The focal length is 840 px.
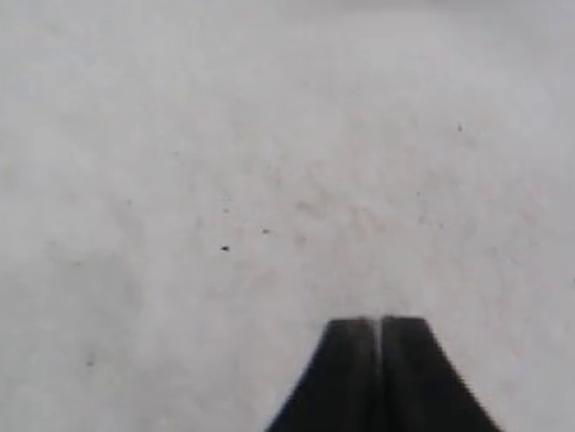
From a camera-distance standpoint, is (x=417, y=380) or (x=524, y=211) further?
(x=524, y=211)

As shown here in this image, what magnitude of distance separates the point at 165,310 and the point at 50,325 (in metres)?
0.036

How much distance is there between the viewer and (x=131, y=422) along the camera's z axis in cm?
26.2

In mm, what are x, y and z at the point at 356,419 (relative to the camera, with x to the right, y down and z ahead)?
(7, 21, 90)

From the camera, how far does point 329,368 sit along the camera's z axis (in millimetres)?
101

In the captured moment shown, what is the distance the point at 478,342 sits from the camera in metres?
0.334

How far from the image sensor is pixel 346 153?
1.141 ft

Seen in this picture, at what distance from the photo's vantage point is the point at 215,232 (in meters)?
0.303

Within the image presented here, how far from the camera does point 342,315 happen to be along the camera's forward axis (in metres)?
0.312

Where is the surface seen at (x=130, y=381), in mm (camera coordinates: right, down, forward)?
(-47, 50, 267)

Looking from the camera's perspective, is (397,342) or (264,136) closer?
(397,342)

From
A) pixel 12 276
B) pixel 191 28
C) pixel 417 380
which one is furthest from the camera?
pixel 191 28

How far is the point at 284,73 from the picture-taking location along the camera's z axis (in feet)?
1.157

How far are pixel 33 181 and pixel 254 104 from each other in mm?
94

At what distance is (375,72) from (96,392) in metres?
0.191

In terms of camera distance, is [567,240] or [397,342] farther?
[567,240]

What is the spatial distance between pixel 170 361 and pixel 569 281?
19.0 centimetres

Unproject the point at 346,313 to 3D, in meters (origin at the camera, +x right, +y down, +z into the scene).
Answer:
(0.022, 0.036, 0.313)

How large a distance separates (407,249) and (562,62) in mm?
178

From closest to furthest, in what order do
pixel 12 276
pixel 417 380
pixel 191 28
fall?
pixel 417 380
pixel 12 276
pixel 191 28

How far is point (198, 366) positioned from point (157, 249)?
0.042m

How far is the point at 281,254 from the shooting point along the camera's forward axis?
0.312 meters

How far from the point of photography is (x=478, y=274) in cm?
35.0
